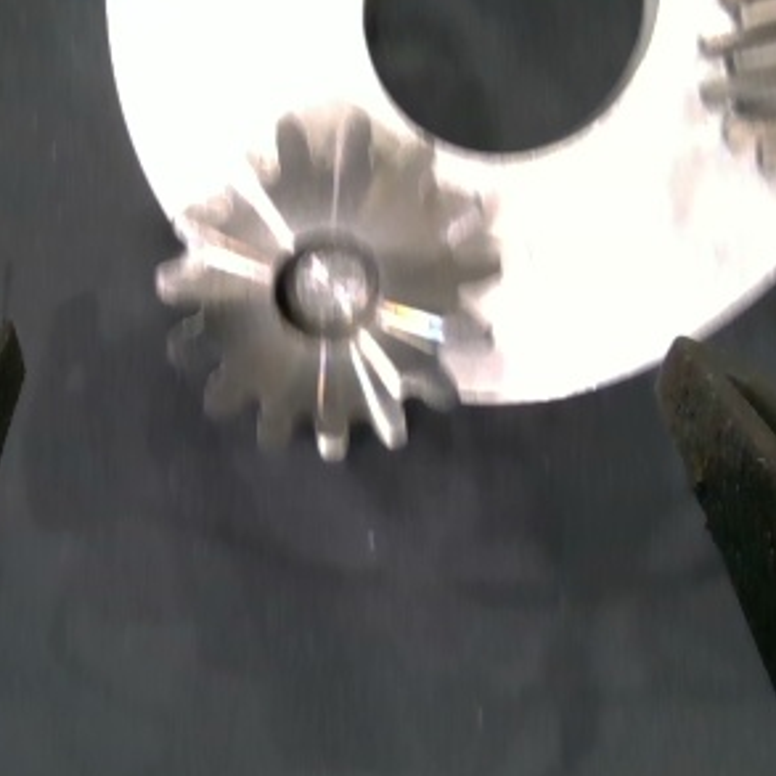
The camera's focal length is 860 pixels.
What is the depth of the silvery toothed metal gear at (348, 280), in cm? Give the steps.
Physical size ≈ 4.9 cm
Endpoints: (209, 413), (445, 188)
Apparent size = sqrt((445 - 209)^2 + (413 - 188)^2) = 326 px
Distance = focal length * physical size / apparent size = 860 * 4.9 / 326 = 12.9 cm
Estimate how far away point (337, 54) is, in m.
0.149
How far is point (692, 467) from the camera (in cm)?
11.5
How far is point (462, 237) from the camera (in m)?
0.128
